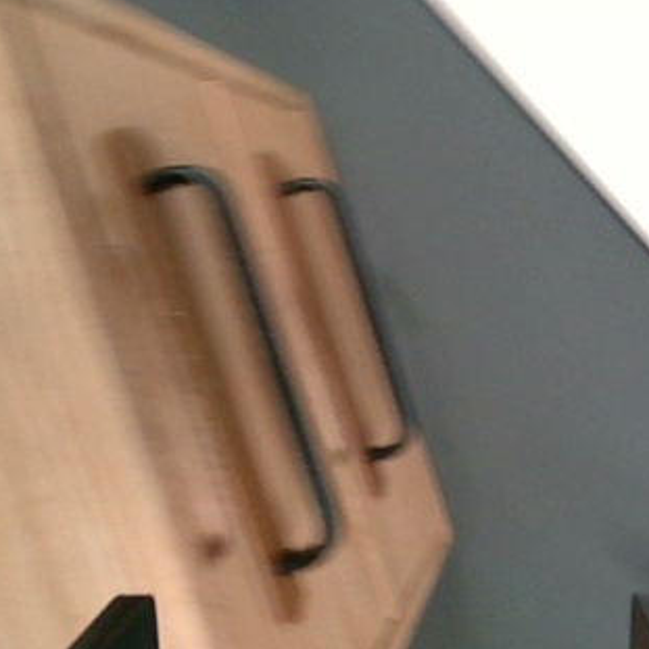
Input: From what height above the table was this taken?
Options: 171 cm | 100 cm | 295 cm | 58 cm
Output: 58 cm
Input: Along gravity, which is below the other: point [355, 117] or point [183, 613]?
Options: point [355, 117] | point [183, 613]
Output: point [355, 117]
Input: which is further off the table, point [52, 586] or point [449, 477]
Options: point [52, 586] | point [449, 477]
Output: point [52, 586]
